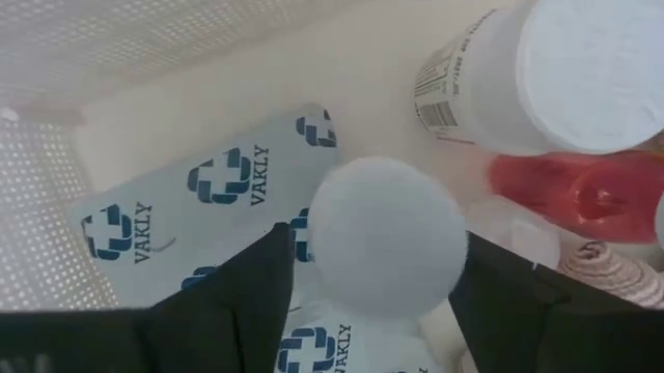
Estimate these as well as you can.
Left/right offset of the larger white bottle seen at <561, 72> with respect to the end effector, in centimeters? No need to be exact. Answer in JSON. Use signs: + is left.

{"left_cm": -4}

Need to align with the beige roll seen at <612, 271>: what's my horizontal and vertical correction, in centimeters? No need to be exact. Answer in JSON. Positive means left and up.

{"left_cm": -12, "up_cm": -3}

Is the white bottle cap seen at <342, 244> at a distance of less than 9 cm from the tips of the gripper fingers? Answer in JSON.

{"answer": true}

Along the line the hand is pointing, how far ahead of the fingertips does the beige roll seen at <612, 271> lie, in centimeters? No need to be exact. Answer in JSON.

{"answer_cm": 3}

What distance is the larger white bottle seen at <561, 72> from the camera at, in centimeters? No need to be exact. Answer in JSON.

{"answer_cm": 8}

